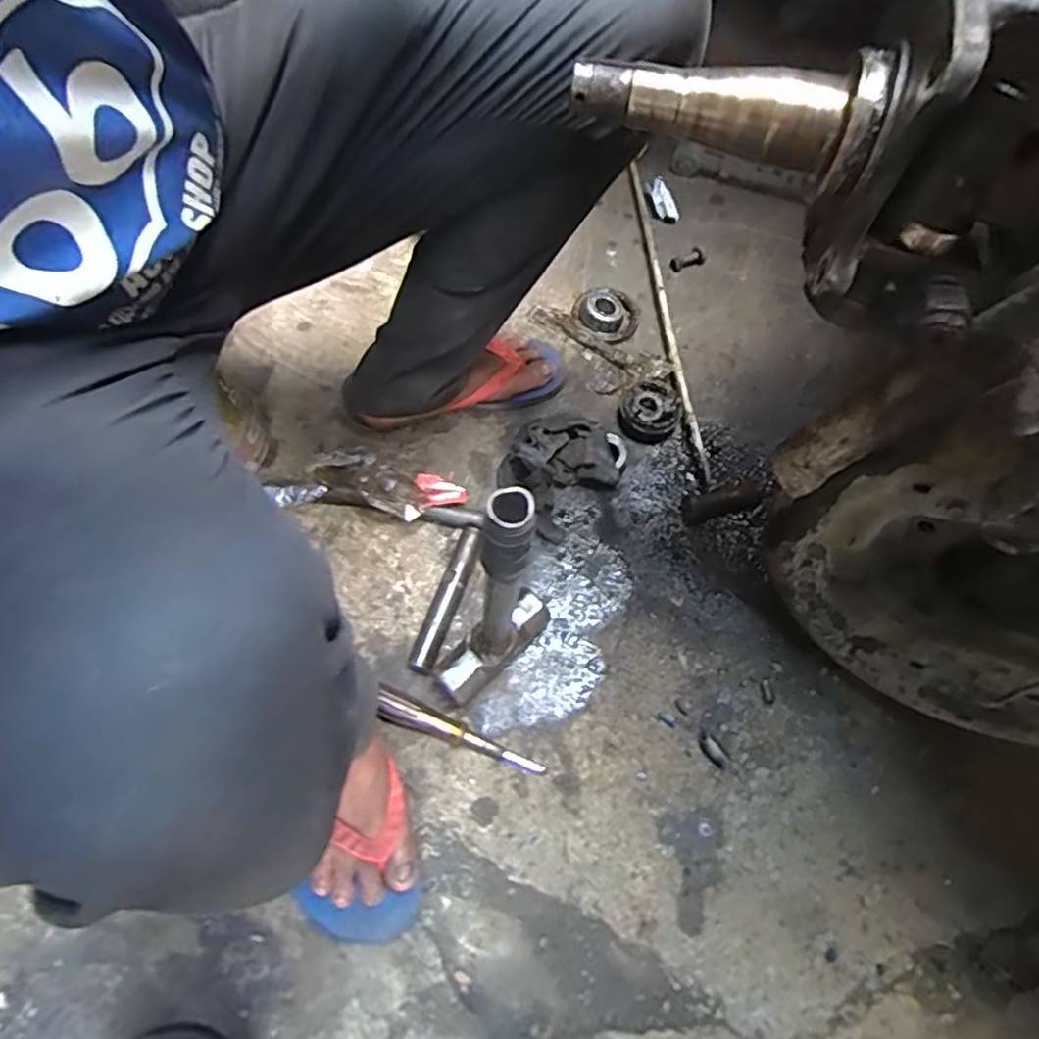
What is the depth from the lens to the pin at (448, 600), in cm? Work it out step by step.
Opposite edges: (476, 528), (416, 673)
Physical size across the line of sight: about 16.7 cm
Size in pixels = sqrt((476 - 416)^2 + (673 - 528)^2) = 157 px
Focal length: about 630 px
Distance from the camera = focal length * physical size / size in pixels = 630 * 16.7 / 157 = 67.0 cm
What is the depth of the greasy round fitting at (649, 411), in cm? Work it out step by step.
Opposite edges: (649, 378), (649, 445)
Physical size across the line of sight: about 8.2 cm
Size in pixels = 445 - 378 = 67 px
Distance from the camera = focal length * physical size / size in pixels = 630 * 8.2 / 67 = 77.1 cm
